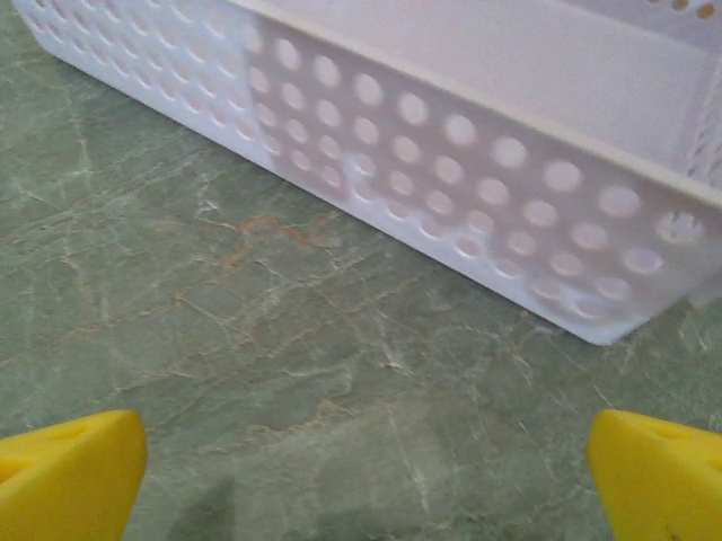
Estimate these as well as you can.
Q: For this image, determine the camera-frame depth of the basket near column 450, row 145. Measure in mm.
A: 124mm
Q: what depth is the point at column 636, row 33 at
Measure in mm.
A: 280mm
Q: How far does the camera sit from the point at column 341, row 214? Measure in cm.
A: 18.9cm
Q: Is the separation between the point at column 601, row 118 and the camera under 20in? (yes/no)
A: yes
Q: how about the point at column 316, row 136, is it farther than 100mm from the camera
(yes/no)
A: yes
